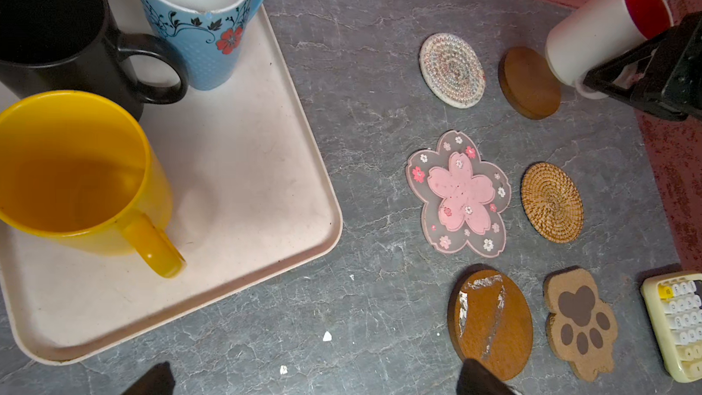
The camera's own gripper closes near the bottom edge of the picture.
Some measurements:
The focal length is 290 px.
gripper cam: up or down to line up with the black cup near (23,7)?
It has to go up to point at the black cup near (23,7).
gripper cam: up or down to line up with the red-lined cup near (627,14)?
It has to go up to point at the red-lined cup near (627,14).
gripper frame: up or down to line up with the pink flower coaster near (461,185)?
In gripper coordinates, the vertical direction toward the pink flower coaster near (461,185) is down.
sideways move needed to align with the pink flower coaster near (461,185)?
Something like 7.3 inches right.
